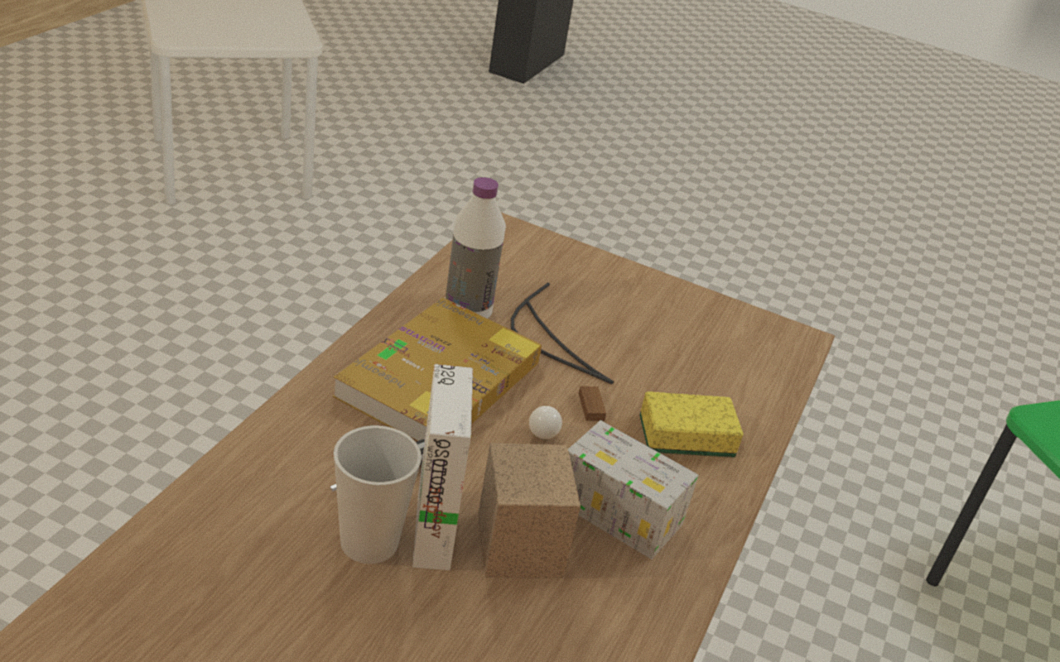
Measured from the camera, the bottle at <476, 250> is 4.4 feet away.
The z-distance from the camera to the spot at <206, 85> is 12.2 feet.
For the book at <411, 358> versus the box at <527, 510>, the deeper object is the book.
